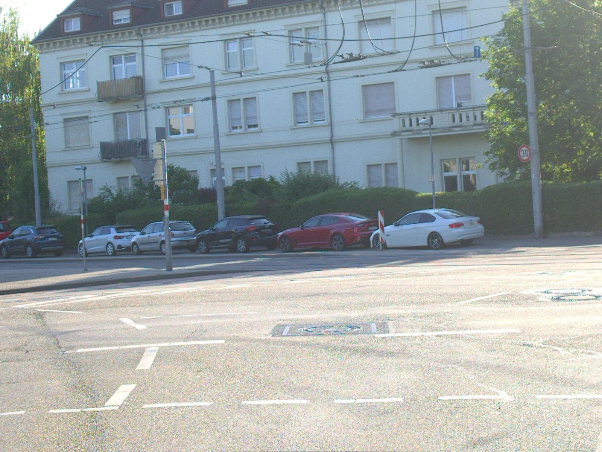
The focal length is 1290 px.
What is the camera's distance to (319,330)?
14.2 meters

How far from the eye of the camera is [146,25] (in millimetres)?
77707

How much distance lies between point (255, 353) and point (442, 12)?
57.9m

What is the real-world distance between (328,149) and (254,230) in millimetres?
20041

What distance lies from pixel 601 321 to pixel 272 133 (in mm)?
60313

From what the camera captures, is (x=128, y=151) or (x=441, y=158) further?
(x=128, y=151)

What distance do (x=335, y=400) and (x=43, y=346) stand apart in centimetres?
533

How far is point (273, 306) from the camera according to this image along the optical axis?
17.4m

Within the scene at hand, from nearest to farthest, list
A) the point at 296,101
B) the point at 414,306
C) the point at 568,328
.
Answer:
the point at 568,328 → the point at 414,306 → the point at 296,101

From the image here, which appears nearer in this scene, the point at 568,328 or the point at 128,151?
the point at 568,328

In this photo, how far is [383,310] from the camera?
16222 millimetres

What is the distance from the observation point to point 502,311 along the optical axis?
1560 cm

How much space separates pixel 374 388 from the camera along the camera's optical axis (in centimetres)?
1012

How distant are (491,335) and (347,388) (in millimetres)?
3487

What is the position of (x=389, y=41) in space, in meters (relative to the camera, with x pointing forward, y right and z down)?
(70.24, 4.82, -9.98)

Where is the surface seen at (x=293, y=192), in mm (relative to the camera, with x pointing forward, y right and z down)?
(60465, -344, -1542)

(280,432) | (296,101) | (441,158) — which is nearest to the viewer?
(280,432)

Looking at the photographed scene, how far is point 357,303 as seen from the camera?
17549mm

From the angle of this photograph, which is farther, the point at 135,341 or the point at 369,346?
the point at 135,341

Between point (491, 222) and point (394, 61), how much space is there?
1052 inches

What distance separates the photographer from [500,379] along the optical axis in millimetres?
10270

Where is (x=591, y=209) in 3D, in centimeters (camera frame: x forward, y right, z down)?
(4388, 991, -55)

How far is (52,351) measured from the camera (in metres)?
13.5
